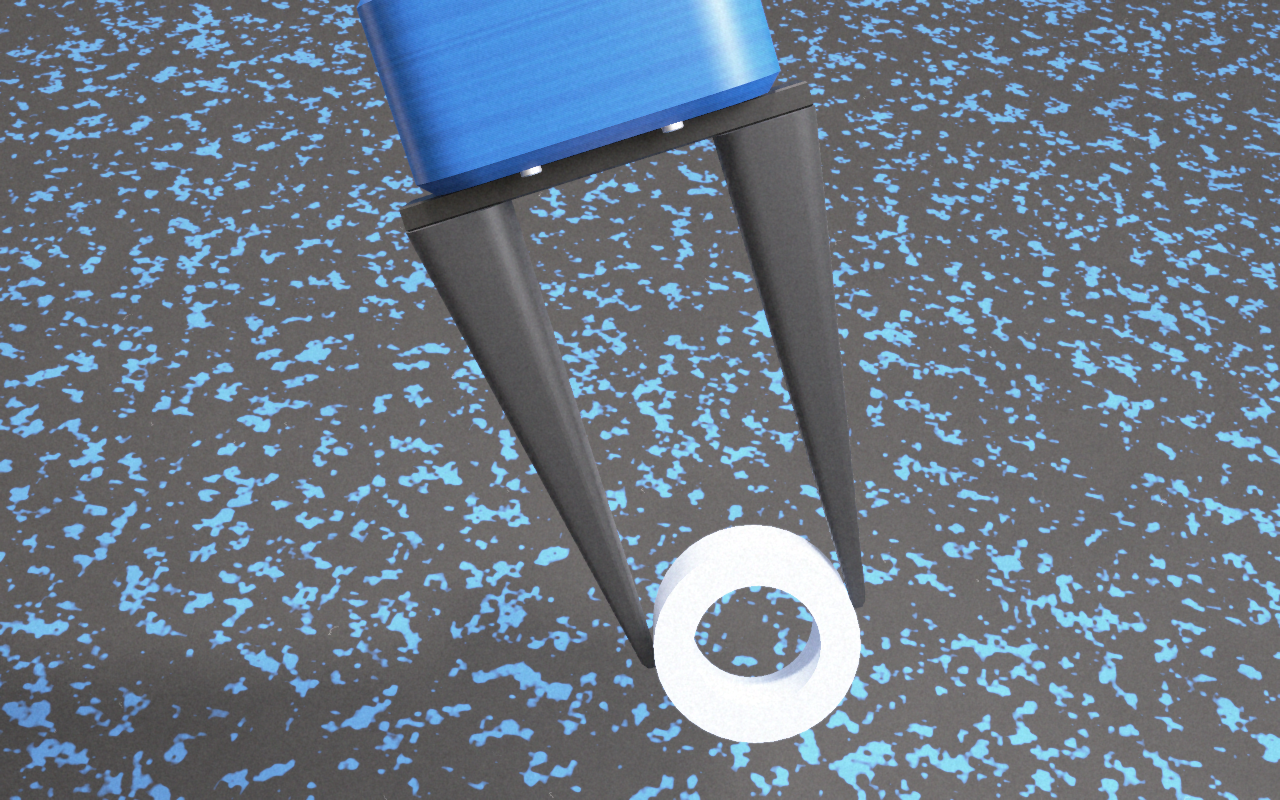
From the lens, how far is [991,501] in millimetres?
794

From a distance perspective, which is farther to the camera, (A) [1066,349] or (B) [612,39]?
(A) [1066,349]

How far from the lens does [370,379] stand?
839 mm

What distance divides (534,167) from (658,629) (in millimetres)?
119

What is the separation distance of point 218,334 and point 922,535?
39.5 cm

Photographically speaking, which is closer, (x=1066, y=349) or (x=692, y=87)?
(x=692, y=87)

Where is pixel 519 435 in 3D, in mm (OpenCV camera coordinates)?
(-29, 9, 380)

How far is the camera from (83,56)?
42.81 inches

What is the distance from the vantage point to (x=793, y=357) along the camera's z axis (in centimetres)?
37.5

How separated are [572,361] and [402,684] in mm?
240

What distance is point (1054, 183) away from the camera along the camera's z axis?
3.394 ft

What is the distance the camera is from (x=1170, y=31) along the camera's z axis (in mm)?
1218

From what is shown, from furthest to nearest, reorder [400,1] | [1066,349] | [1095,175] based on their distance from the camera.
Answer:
[1095,175]
[1066,349]
[400,1]

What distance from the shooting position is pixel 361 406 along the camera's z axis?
82.2 centimetres

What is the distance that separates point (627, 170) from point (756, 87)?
0.665 meters

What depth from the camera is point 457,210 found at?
1.204ft

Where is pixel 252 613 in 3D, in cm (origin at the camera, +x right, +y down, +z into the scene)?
(-17.5, 9.7, 70.8)

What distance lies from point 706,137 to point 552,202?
0.625m

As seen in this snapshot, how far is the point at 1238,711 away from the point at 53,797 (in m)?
0.507

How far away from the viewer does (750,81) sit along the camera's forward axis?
353 millimetres

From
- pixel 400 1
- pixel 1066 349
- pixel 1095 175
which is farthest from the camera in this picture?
pixel 1095 175

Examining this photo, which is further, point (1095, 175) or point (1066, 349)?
point (1095, 175)

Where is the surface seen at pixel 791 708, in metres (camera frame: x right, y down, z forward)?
(0.038, 0.078, 0.395)
